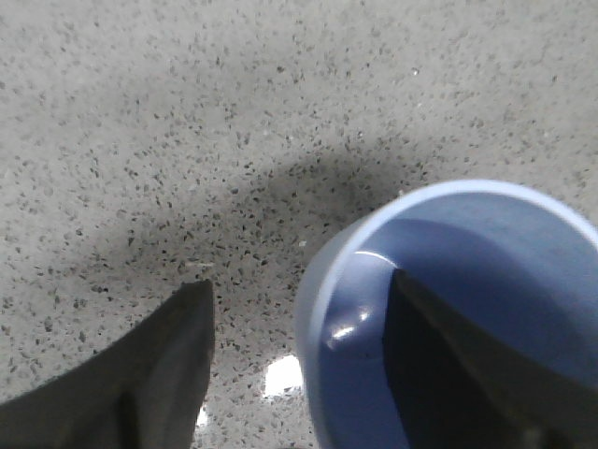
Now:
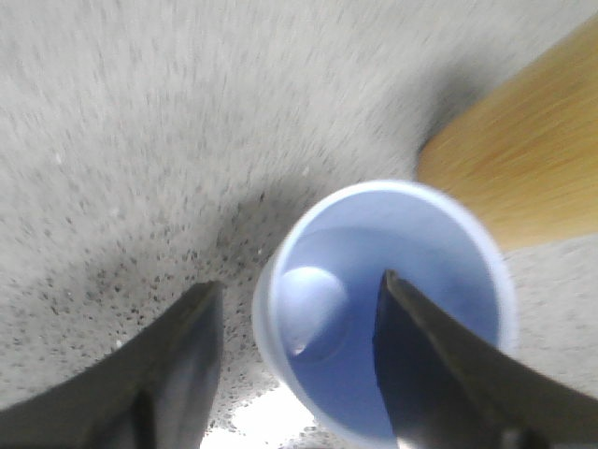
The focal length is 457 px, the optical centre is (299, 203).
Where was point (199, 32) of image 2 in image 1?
out of view
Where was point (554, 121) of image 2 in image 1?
out of view
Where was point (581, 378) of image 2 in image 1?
out of view
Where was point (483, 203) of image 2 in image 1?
out of view
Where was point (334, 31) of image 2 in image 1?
out of view
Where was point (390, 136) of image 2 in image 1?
out of view
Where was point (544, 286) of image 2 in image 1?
out of view
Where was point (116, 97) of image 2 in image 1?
out of view
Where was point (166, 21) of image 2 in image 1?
out of view
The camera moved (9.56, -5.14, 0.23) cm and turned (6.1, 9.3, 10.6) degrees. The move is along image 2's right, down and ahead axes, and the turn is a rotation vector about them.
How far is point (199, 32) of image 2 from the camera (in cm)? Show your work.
Match in image 1: out of view, so can't triangulate
Estimated depth ≈ 26.0 cm
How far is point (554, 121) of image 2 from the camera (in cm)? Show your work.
Match in image 1: out of view, so can't triangulate
Estimated depth ≈ 16.8 cm
